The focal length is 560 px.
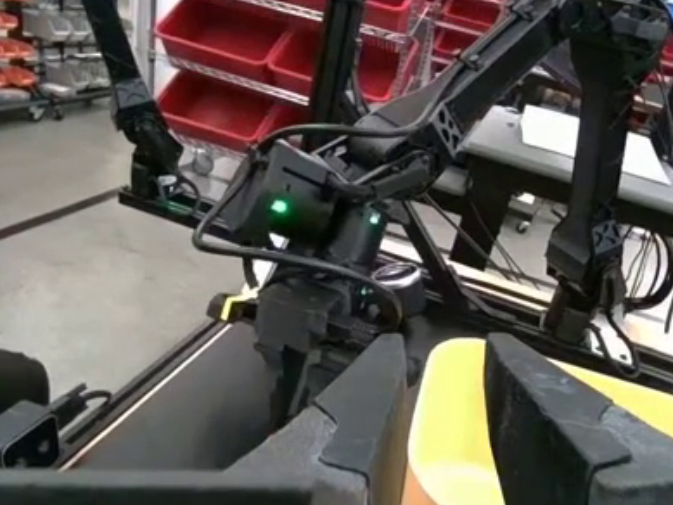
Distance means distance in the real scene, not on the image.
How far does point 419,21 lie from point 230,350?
240.4 cm

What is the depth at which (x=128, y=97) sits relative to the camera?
2.372 ft

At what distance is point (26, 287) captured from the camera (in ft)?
7.261

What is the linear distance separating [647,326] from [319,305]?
0.576 meters

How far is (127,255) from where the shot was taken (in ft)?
8.403

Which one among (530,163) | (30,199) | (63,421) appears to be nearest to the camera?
(63,421)

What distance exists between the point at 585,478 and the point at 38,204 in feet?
10.378

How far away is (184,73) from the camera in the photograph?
3064 mm

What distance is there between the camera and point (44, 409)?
39.5 cm

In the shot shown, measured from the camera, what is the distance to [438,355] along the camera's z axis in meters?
0.419

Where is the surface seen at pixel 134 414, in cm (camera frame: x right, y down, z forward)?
(-16.6, 13.4, 47.3)

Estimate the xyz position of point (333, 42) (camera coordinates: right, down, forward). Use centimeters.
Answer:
(-0.2, -24.2, 65.2)

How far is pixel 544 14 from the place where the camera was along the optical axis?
0.459 metres

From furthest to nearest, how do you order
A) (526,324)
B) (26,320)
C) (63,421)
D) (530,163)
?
(26,320) > (530,163) > (526,324) > (63,421)

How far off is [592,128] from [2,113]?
4296 mm

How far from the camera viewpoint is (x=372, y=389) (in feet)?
0.258

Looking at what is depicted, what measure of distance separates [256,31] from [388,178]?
8.909 ft

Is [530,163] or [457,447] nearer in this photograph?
[457,447]

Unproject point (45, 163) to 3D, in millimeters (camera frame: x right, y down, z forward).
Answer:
(-1649, -507, 3326)

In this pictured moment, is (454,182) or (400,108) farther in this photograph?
(454,182)

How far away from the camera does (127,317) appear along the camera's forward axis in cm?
214.3

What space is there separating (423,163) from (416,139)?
0.067 feet

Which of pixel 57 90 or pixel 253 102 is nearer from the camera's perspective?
pixel 253 102
